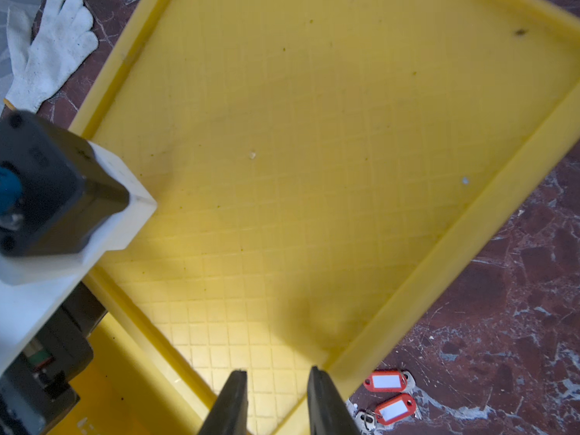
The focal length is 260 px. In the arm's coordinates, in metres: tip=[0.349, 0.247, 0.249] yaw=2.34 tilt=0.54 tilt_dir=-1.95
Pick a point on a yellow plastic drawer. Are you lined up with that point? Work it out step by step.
Yellow plastic drawer: pixel (335, 138)
Spot straight below the gripper: (287, 361)
Offset right in the image ~ 0.021 m
Offset up in the image ~ 0.087 m
Image right, in the arm's axes = (cos(yaw), sin(yaw)) = (cos(2.34), sin(2.34)) = (-0.696, 0.718)
Image up, in the arm's axes = (-sin(yaw), cos(yaw)) = (-0.718, -0.696)
Move = offset right * image right + offset up * image up = 0.021 * (-0.696, 0.718) + 0.087 * (-0.718, -0.696) = (-0.077, -0.045) m
Target = tip + move = (0.349, 0.247) + (-0.077, -0.045) = (0.272, 0.202) m
Distance to move = sqrt((-0.077)**2 + (-0.045)**2) = 0.089 m
Lined up (within 0.02 m)? 0.089 >= 0.02, so no
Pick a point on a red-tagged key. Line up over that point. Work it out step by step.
Red-tagged key: pixel (399, 407)
Spot straight below the gripper: (287, 361)
Offset right in the image ~ 0.086 m
Offset up in the image ~ -0.134 m
Image right, in the arm's axes = (cos(yaw), sin(yaw)) = (cos(2.34), sin(2.34)) = (-0.696, 0.718)
Image up, in the arm's axes = (-sin(yaw), cos(yaw)) = (-0.718, -0.696)
Move = offset right * image right + offset up * image up = 0.086 * (-0.696, 0.718) + (-0.134) * (-0.718, -0.696) = (0.036, 0.155) m
Target = tip + move = (0.349, 0.247) + (0.036, 0.155) = (0.385, 0.402) m
Distance to move = sqrt(0.036**2 + 0.155**2) = 0.159 m
Lined up to begin with (within 0.02 m)? 0.159 >= 0.02, so no
